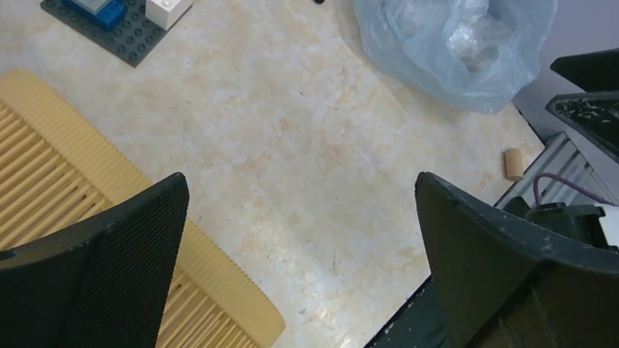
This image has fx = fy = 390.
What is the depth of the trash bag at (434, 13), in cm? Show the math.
Real span ≈ 28.6 cm
Edges: (355, 13), (554, 13)
Span in pixels = 554 - 355 = 199 px
Distance = focal length * real span / span in pixels = 390 * 28.6 / 199 = 56.1 cm
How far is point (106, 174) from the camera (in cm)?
19.6
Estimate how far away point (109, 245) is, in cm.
8.7
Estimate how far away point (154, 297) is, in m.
0.114
